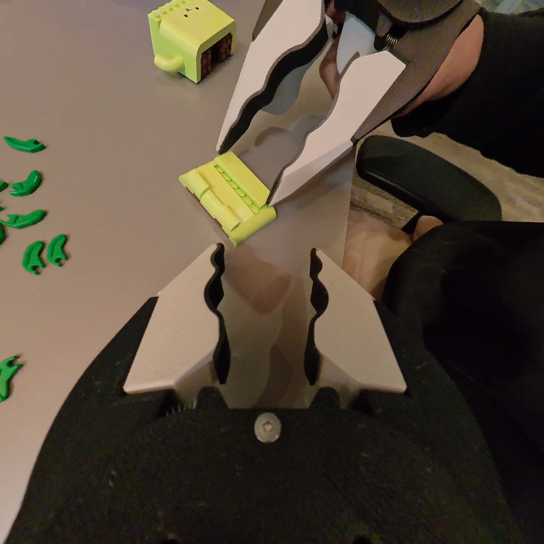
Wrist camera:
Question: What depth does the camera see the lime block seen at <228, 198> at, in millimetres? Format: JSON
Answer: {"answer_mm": 161}

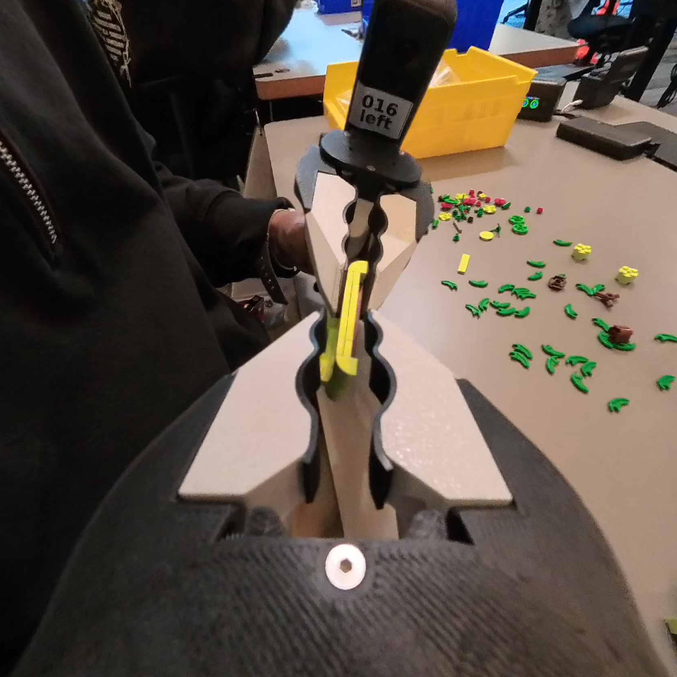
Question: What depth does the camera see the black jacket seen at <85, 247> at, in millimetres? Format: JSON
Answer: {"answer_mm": 180}

